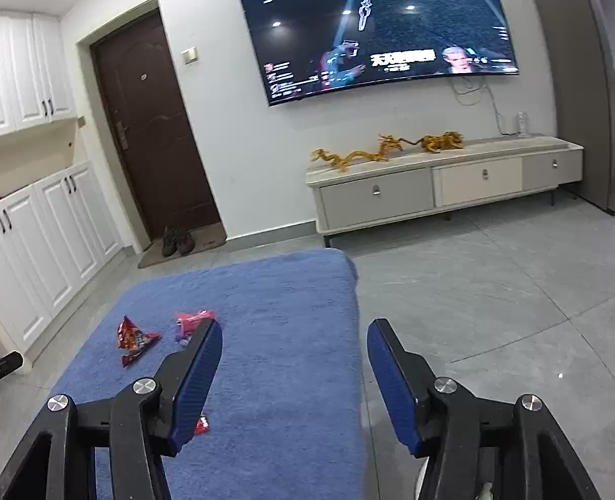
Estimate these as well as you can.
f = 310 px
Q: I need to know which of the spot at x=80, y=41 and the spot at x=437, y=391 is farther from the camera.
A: spot at x=80, y=41
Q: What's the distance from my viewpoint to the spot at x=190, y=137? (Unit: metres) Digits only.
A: 2.3
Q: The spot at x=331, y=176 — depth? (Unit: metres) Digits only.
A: 1.5
